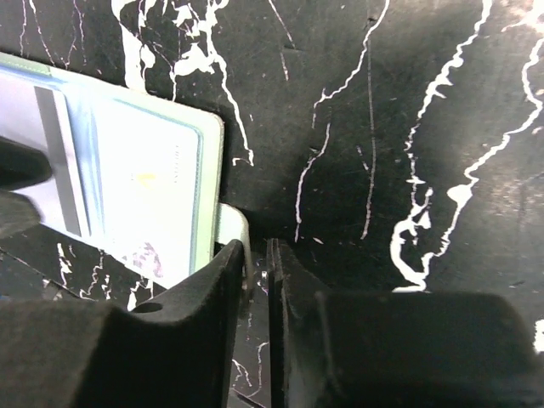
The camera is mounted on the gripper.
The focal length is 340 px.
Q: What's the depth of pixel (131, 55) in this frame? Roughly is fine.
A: around 14 centimetres
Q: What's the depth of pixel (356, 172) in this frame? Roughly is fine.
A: around 13 centimetres
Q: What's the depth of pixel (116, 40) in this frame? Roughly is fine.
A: around 14 centimetres
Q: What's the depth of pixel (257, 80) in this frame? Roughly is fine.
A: around 13 centimetres
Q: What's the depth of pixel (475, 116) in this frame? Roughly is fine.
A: around 10 centimetres
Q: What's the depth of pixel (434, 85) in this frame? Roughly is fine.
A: around 10 centimetres
